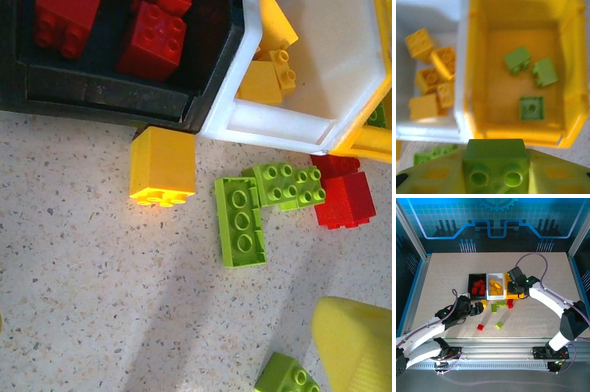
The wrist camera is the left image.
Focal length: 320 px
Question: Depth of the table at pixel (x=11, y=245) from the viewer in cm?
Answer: 17.6 centimeters

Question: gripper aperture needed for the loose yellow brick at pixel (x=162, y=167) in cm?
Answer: 4.2 centimeters

